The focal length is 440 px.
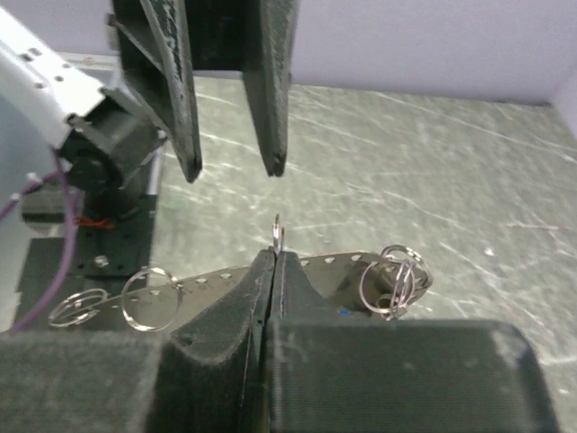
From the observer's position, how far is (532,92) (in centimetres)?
82.4

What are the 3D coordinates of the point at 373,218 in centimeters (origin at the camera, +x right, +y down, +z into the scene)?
(11.3, 0.2, 58.1)

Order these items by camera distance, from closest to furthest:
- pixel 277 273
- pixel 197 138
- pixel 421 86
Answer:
pixel 277 273, pixel 197 138, pixel 421 86

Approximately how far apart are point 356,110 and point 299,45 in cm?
14.0

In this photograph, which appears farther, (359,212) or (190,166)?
(359,212)

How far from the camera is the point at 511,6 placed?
2.203 ft

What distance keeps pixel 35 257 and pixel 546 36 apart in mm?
832

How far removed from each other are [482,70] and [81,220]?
69.7cm

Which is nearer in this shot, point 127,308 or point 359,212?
point 127,308

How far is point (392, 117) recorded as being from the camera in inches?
28.05

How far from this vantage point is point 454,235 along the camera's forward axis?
58.5 cm

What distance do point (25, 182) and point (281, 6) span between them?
0.488 meters

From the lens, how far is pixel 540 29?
0.710m

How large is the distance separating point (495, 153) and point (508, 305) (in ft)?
0.913

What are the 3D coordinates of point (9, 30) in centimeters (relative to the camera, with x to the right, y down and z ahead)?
(-24.8, -16.5, 38.3)

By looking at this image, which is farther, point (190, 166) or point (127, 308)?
point (127, 308)

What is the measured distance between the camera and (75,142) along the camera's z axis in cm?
40.3

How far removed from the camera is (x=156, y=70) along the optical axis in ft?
0.593

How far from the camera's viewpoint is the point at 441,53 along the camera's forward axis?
73.3 centimetres

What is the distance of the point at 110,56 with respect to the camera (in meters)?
0.690

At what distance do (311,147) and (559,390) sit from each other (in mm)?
431

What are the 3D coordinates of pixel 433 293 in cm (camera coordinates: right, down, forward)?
(17.5, 9.3, 52.5)

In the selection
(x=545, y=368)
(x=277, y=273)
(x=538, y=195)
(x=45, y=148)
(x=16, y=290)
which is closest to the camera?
(x=277, y=273)
